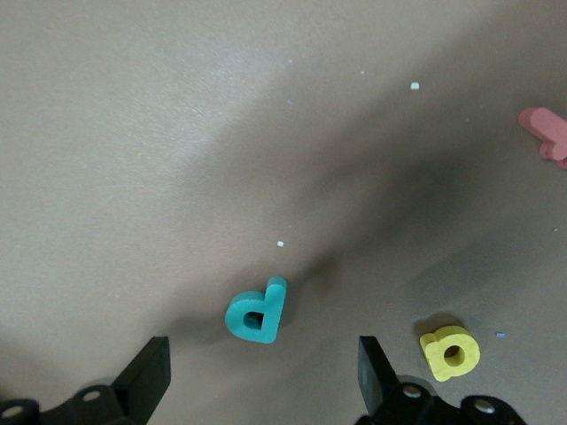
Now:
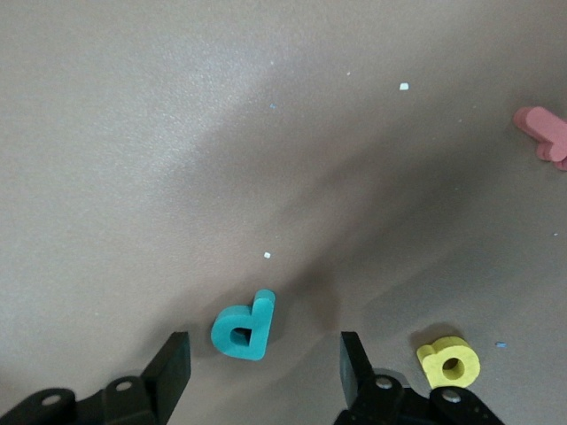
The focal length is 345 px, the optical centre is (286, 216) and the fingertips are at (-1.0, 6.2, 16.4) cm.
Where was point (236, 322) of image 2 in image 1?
[249, 307]
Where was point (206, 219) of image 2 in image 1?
[224, 208]
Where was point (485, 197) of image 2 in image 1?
[489, 193]
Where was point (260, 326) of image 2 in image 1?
[271, 311]
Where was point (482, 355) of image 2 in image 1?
[482, 344]
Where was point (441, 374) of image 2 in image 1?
[443, 360]
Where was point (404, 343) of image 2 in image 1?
[408, 331]
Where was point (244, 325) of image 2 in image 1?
[257, 310]
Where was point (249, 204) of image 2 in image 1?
[264, 195]
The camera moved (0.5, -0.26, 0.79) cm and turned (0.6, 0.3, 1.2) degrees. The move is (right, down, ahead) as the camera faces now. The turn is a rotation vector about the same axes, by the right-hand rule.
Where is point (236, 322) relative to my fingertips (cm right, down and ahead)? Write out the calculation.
In image 1: (249, 307)
Lens distortion: small
With the camera's turn undone = (249, 307) rotated by (-0.6, -0.3, -1.2) degrees = (249, 312)
Shift in x = 249 - 236 = 13 px
Pixels from centre = 249 - 286 = -37 px
Depth = (focal length · move right - pixels from centre · move ahead) / shift = (345 · 0.5 - (-37) · 0.79) / 13 = (172.5 - (-29.23)) / 13 = 201.73 / 13 = 15.5 cm
Right of the camera = (x - centre x) · depth / focal length = (236 - 286) · 15.5 / 345 = -2.2 cm
Down from the camera = (y - centre y) · depth / focal length = (322 - 216) · 15.5 / 345 = 4.8 cm
From the fingertips = (right, down, depth) - fingertips = (-2.2, 4.8, 15.5) - (-1.0, 6.2, 16.4) = (-1.2, -1.4, -0.9) cm
Between the fingers? maybe
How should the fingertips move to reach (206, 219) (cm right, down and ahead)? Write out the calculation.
In image 1: (224, 208)
Lens distortion: small
With the camera's turn undone = (224, 208) rotated by (-0.6, -0.3, -1.2) degrees = (222, 213)
Shift in x = 222 - 206 = 16 px
Pixels from centre = 222 - 286 = -64 px
Depth = (focal length · move right - pixels from centre · move ahead) / shift = (345 · 0.5 - (-64) · 0.79) / 16 = (172.5 - (-50.56)) / 16 = 223.06 / 16 = 13.9 cm
Right of the camera = (x - centre x) · depth / focal length = (206 - 286) · 13.9 / 345 = -3.2 cm
Down from the camera = (y - centre y) · depth / focal length = (219 - 216) · 13.9 / 345 = 0.1 cm
From the fingertips = (right, down, depth) - fingertips = (-3.2, 0.1, 13.9) - (-1.0, 6.2, 16.4) = (-2.2, -6.1, -2.5) cm
Between the fingers? no
